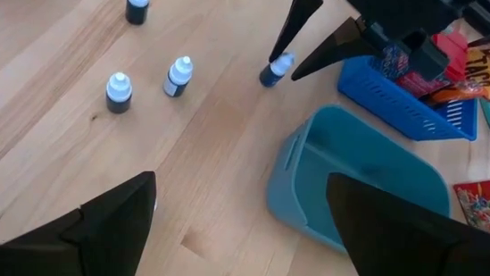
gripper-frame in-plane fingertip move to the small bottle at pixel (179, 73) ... left: 4.0 cm / up: 2.1 cm
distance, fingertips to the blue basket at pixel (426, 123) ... 29.4 cm
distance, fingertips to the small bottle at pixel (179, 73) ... 14.2 cm
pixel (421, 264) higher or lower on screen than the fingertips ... lower
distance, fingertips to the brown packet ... 34.3 cm
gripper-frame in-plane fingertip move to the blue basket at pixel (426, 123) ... right: 21.3 cm / down: 4.1 cm
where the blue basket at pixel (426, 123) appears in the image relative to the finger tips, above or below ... above
